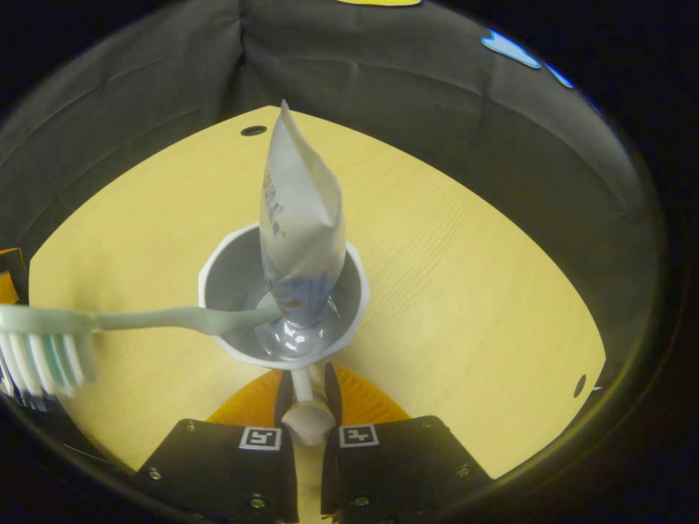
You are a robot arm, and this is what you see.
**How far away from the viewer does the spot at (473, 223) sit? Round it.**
0.30 m

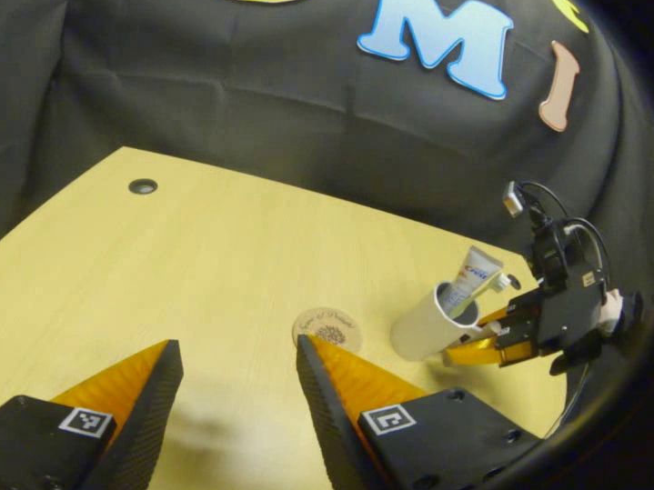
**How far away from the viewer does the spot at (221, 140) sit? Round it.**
0.73 m

